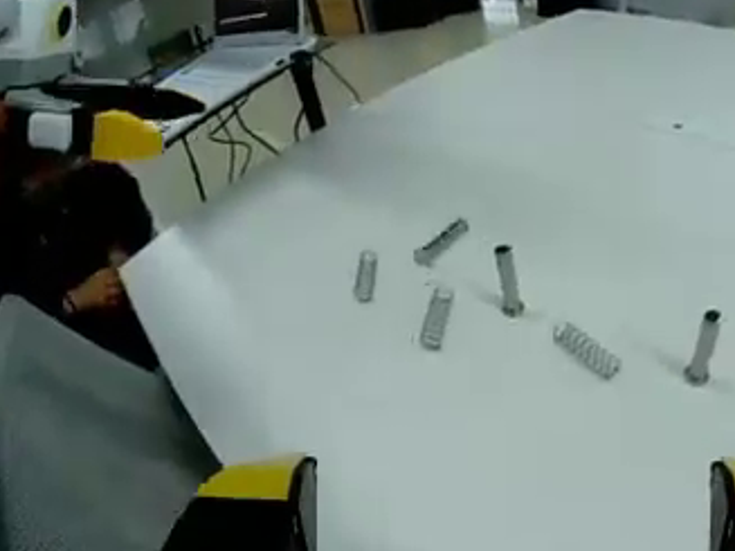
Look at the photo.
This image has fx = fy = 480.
From where the picture was taken, pixel x=167, y=333 is about 456 millimetres away.
From the viewpoint of this photo, the pins located at x=509, y=279 is 315 millimetres away.
In camera coordinates, pixel x=291, y=430 has a depth of 322 millimetres.
In this photo, of pixel x=715, y=23 and pixel x=731, y=358, the more distant one is pixel x=715, y=23.
For pixel x=138, y=66 versus pixel x=347, y=500, the deeper object is pixel x=138, y=66.
Straight-line distance, pixel x=715, y=23 to pixel x=167, y=333: 1372 millimetres.
The pins located at x=509, y=279 and pixel x=291, y=430 are 187 millimetres apart.
